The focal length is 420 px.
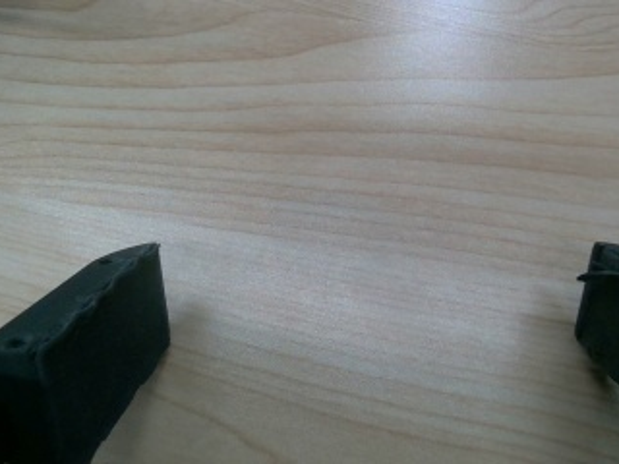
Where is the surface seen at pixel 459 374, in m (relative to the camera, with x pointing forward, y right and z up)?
(0.090, 0.033, -0.031)

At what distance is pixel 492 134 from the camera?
0.119m

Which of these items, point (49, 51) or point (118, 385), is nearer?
point (118, 385)

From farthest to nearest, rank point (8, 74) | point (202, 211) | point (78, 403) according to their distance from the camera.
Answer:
point (8, 74) → point (202, 211) → point (78, 403)

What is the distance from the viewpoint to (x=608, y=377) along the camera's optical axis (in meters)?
0.087

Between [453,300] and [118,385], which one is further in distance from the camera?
[453,300]

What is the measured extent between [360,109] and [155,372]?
0.295ft

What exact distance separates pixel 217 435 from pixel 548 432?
0.068 m

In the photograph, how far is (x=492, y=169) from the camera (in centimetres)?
11.4

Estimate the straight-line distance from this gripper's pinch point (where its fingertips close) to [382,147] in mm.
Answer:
32

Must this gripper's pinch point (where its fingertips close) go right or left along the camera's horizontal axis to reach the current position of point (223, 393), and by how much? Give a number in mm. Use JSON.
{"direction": "left", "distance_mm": 34}

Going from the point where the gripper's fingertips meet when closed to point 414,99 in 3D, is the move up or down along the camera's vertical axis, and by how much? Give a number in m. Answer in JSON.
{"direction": "up", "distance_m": 0.047}

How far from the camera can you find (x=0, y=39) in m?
0.149

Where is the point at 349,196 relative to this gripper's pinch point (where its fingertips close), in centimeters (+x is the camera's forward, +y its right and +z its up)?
(0.1, -0.5, 1.6)

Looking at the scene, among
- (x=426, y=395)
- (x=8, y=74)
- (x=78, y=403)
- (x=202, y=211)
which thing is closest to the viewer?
(x=78, y=403)

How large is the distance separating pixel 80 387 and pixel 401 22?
0.460 ft

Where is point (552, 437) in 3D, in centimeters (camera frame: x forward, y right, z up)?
(8.3, 5.0, -4.2)

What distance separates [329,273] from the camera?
0.103 m

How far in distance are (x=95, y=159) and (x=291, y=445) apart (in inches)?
3.69

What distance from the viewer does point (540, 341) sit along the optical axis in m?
0.092

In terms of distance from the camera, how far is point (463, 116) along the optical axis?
12.3cm

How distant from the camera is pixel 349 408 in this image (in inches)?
3.49

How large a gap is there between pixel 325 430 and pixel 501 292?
0.168 feet

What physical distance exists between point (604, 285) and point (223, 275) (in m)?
0.081

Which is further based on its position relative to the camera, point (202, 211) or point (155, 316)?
point (202, 211)

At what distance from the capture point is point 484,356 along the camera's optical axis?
91 millimetres

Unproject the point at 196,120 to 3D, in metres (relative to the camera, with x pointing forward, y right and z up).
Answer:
(0.128, -0.034, 0.033)
